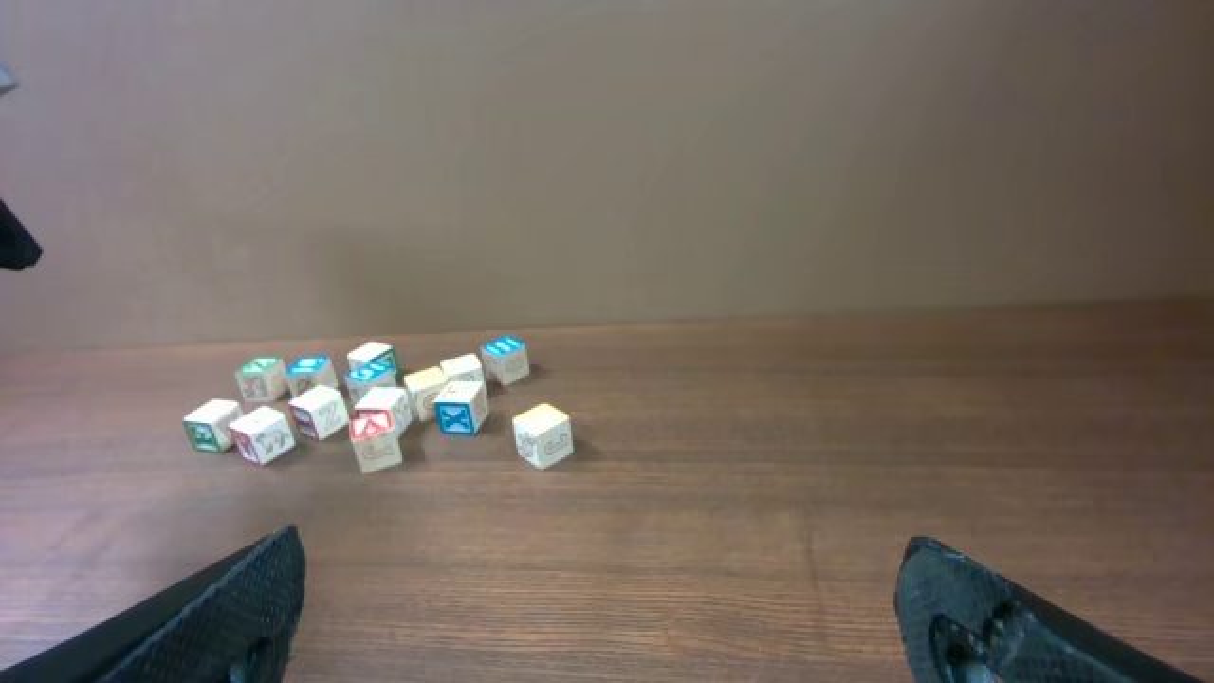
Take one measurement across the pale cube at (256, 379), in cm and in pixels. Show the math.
Physical span ≈ 4.0 cm
Edge pixels: (238, 379), (285, 379)
Span in pixels = 285 − 238 = 47 px
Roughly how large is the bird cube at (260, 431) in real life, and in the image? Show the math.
Physical span ≈ 4.0 cm
Edge pixels: (250, 412), (275, 459)
Span in pixels = √((275 − 250)² + (459 − 412)²) = 53 px
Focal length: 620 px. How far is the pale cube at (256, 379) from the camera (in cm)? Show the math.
Distance = focal length × physical span / span in pixels = 620 × 4.0 / 47 = 52.8 cm
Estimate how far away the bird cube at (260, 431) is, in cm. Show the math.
Distance = focal length × physical span / span in pixels = 620 × 4.0 / 53 = 46.8 cm
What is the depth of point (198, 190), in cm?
61.6
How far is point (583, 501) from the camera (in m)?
0.39
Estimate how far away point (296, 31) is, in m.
0.54
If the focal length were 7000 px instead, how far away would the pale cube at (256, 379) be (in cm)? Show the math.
Distance = focal length × physical span / span in pixels = 7000 × 4.0 / 47 = 595.7 cm
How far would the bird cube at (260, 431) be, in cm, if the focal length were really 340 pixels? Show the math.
Distance = focal length × physical span / span in pixels = 340 × 4.0 / 53 = 25.7 cm
